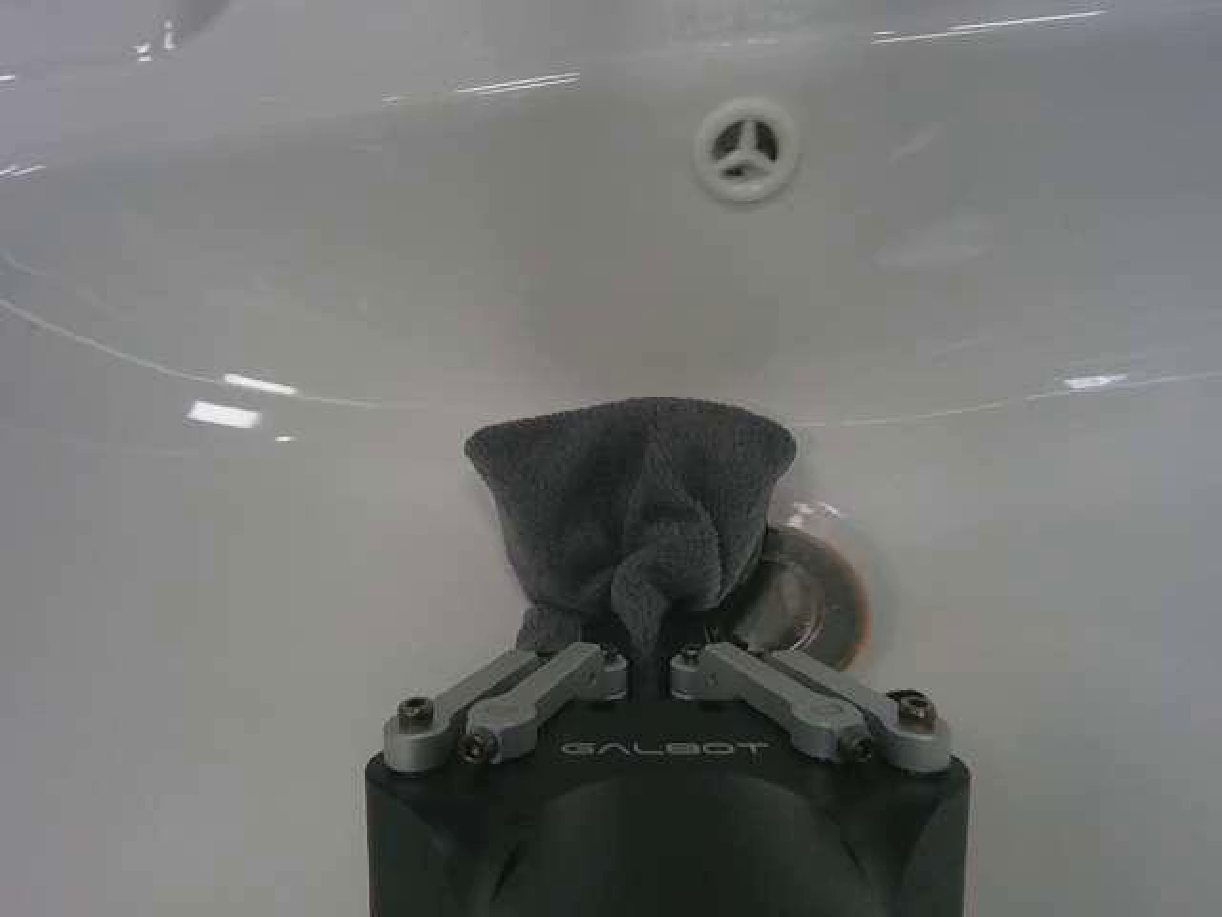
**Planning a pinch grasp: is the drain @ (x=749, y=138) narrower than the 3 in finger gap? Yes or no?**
yes

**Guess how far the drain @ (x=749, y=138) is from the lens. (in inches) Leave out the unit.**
7.9

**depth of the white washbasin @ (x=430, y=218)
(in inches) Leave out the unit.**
8.8

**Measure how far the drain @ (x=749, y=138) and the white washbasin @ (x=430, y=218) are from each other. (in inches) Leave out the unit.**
3.8

